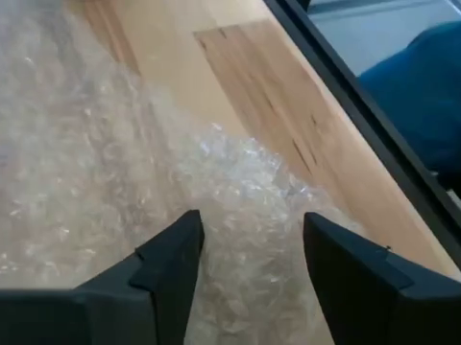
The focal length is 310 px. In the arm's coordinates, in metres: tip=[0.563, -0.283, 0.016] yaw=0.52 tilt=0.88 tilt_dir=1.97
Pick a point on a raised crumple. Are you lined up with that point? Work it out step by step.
Raised crumple: at (237, 182)
Where the gripper would land if it went straight down: (250, 235)
Offset right in the picture ≈ -0.004 m
Offset up in the picture ≈ 0.022 m
Picture right, in the arm's axes = (cos(yaw), sin(yaw)) = (cos(0.52), sin(0.52)) = (0.868, 0.497)
Picture up, in the arm's axes = (-sin(yaw), cos(yaw)) = (-0.497, 0.868)
Move = offset right × picture right + offset up × picture up = -0.004 × (0.868, 0.497) + 0.022 × (-0.497, 0.868) = (-0.014, 0.017) m
New position = tip + move = (0.563, -0.283) + (-0.014, 0.017) = (0.549, -0.266) m
Length of the move = √((-0.014)² + 0.017²) = 0.022 m
Lined up (within 0.02 m)? 0.022 ≥ 0.02, so no
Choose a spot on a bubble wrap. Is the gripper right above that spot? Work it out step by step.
Bubble wrap: at (242, 207)
Where the gripper would land if it went straight down: (250, 235)
Offset right in the picture ≈ -0.002 m
Offset up in the picture ≈ 0.011 m
Picture right, in the arm's axes = (cos(yaw), sin(yaw)) = (cos(0.52), sin(0.52)) = (0.868, 0.497)
Picture up, in the arm's axes = (-sin(yaw), cos(yaw)) = (-0.497, 0.868)
Move = offset right × picture right + offset up × picture up = -0.002 × (0.868, 0.497) + 0.011 × (-0.497, 0.868) = (-0.007, 0.009) m
New position = tip + move = (0.563, -0.283) + (-0.007, 0.009) = (0.556, -0.274) m
Length of the move = √((-0.007)² + 0.009²) = 0.011 m
Lined up (within 0.02 m)? 0.011 < 0.02, so yes
